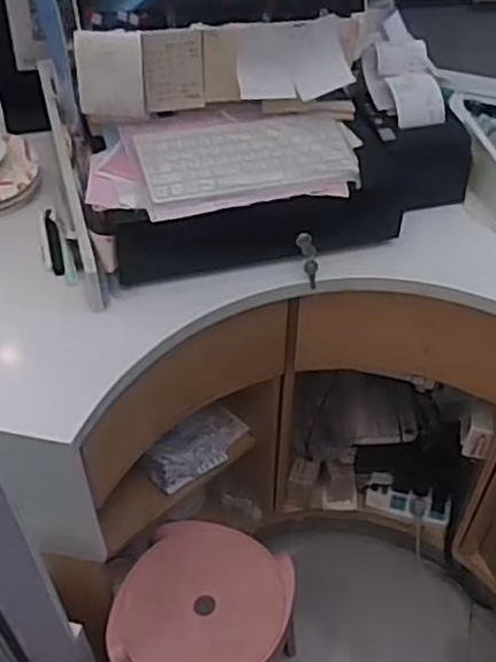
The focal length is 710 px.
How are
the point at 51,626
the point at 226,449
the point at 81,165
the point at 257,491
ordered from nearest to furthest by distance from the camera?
the point at 51,626, the point at 81,165, the point at 226,449, the point at 257,491

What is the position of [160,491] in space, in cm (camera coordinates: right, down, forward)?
(-15.3, 28.8, 130.0)

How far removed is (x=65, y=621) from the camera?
3.061ft

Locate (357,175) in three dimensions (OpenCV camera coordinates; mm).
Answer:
(153, -214, 979)

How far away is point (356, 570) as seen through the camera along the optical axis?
1526mm

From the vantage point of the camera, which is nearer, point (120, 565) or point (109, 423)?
point (109, 423)

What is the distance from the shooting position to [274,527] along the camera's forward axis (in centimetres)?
153.8

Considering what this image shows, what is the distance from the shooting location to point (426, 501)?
59.51 inches

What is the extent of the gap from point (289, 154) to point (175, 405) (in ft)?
1.311

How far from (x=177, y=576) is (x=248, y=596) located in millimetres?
124

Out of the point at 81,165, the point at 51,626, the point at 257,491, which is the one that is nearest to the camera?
the point at 51,626

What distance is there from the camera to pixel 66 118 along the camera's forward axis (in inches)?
43.85

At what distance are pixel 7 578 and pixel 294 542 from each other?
864 millimetres

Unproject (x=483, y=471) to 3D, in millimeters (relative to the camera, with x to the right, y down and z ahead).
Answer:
(439, 262, 1284)

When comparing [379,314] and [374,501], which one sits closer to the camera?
[379,314]

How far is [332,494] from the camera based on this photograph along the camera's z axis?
1.541m

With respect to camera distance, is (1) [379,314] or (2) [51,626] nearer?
(2) [51,626]

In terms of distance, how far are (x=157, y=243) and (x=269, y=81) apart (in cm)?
27.6

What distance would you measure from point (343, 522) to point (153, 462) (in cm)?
49.4

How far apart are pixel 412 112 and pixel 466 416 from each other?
54.4 centimetres

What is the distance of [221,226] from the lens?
989 mm

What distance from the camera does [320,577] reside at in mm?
1522

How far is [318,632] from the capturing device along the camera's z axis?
1.465 metres
